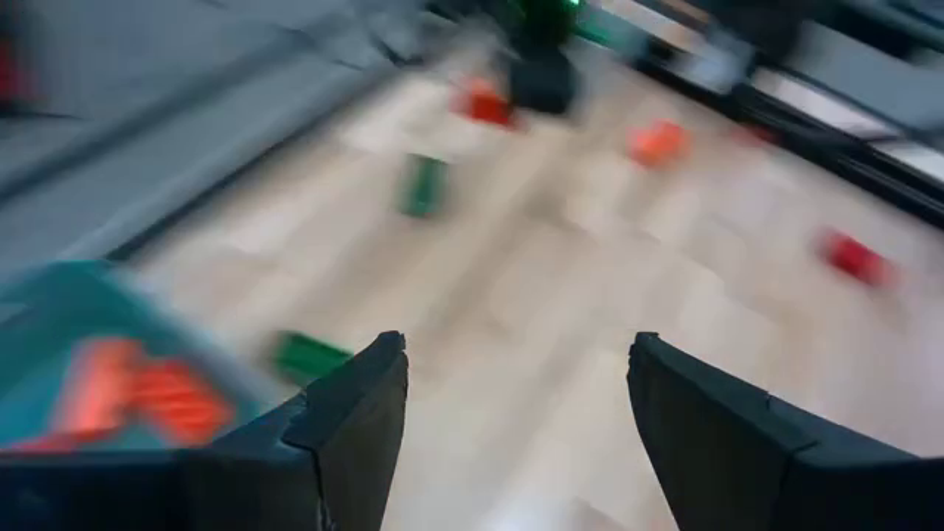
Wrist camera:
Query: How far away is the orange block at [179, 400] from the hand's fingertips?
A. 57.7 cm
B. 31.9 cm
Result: B
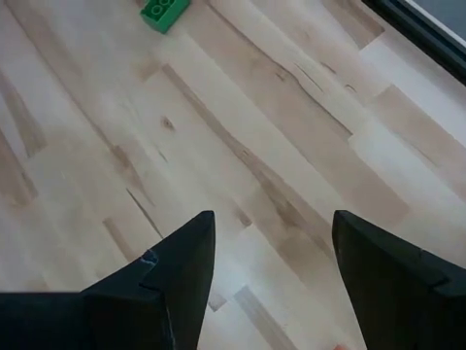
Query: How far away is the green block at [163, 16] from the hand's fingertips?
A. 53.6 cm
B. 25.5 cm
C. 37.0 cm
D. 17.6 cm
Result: C
